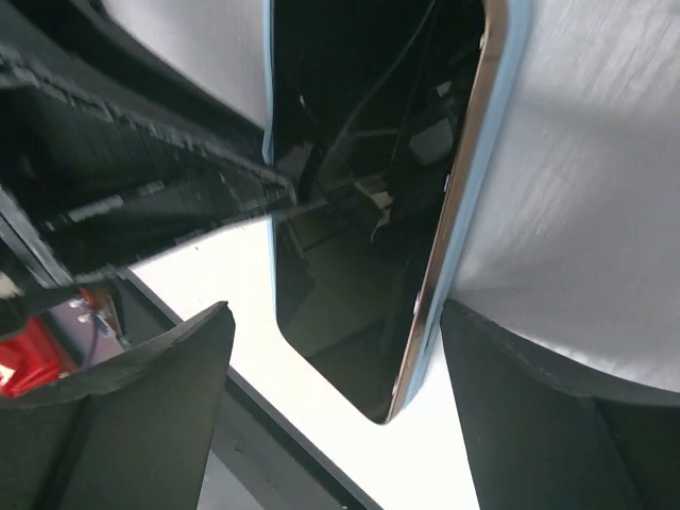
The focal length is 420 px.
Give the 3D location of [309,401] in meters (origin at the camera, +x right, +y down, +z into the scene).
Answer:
(-0.019, 0.085, 0.249)

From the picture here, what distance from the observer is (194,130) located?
4.93 inches

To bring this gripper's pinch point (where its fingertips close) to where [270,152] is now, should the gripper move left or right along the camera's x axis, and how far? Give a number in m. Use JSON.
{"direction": "left", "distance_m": 0.025}

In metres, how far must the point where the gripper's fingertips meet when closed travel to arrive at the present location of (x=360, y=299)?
0.010

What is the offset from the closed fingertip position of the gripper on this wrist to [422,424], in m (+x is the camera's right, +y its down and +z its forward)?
(0.038, 0.057, 0.038)

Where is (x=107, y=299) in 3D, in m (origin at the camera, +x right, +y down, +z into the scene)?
(-0.239, 0.039, 0.421)

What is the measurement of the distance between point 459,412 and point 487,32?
0.105m

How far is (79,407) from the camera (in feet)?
0.205

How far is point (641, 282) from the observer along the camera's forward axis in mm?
105

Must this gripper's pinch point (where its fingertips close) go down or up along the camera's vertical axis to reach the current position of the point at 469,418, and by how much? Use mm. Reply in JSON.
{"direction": "down", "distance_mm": 28}

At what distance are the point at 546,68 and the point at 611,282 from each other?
0.190ft

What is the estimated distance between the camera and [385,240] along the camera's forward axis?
13.2 cm

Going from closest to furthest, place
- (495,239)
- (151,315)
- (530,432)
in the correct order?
(530,432)
(495,239)
(151,315)

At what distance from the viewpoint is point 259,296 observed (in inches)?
9.29

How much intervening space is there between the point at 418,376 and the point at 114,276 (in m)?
0.341

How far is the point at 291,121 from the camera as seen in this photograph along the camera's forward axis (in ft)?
0.458

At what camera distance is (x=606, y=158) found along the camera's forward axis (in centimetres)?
9.9

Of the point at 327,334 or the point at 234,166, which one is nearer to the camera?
the point at 234,166

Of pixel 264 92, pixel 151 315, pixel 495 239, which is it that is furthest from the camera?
pixel 151 315

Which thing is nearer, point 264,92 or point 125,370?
point 125,370

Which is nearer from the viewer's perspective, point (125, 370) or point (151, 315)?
point (125, 370)

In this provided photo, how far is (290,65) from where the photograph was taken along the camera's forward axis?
130 mm

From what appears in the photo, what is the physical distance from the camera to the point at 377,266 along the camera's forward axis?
0.139 meters

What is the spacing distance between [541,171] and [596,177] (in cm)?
1.3

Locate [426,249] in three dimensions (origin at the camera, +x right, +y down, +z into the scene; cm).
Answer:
(2.5, -0.3, 12.2)

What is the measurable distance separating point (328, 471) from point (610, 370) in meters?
0.210
